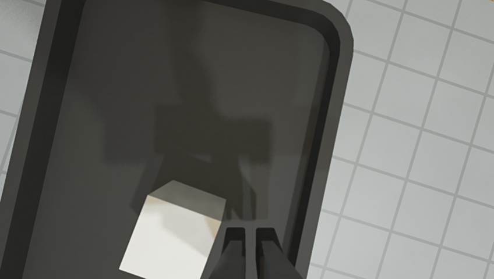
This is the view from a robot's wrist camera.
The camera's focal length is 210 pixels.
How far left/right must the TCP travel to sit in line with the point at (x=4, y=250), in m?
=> Left 0.129 meters.
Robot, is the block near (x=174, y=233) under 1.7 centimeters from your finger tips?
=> No.
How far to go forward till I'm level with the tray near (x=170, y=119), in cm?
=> ~2.1 centimeters.
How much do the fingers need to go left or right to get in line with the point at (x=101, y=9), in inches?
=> Left 3.5 inches.
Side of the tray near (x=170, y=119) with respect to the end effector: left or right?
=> Left.
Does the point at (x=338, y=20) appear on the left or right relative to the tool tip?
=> Right.
